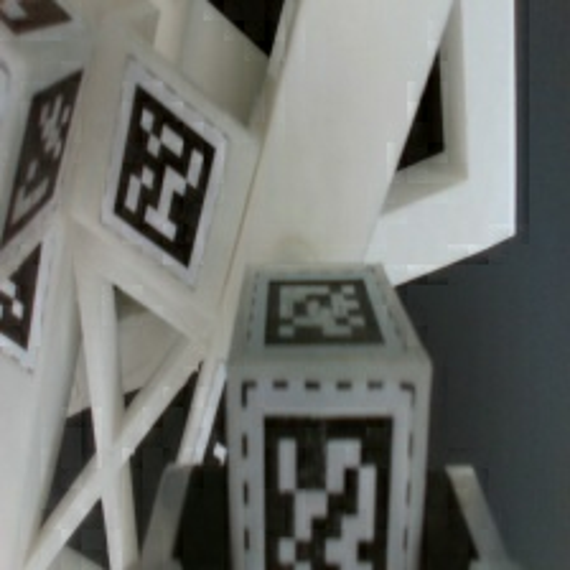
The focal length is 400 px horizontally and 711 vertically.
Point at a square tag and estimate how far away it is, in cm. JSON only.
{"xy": [166, 166], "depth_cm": 10.2}
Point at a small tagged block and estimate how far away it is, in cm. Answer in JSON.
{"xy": [329, 375], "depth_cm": 6.0}
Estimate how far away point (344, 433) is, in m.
0.061
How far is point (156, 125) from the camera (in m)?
0.100
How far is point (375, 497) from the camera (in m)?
0.063
